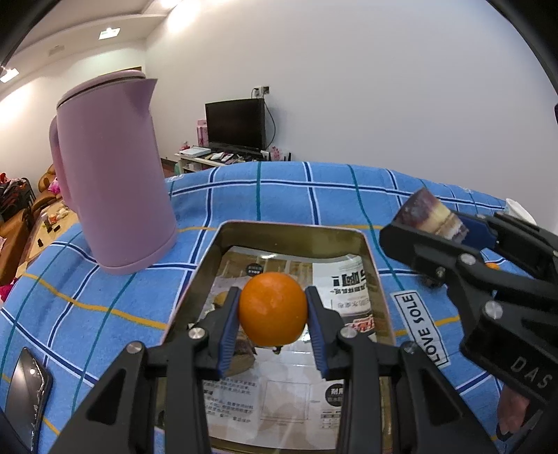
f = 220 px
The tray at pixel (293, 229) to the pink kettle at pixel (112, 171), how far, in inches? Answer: 7.9 in
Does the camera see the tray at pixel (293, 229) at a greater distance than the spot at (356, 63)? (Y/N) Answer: N
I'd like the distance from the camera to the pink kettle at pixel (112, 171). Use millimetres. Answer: 161 mm
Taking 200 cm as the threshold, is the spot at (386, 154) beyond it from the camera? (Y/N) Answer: N
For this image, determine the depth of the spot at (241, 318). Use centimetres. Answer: 9.9 cm
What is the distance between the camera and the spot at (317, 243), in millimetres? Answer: 226 mm
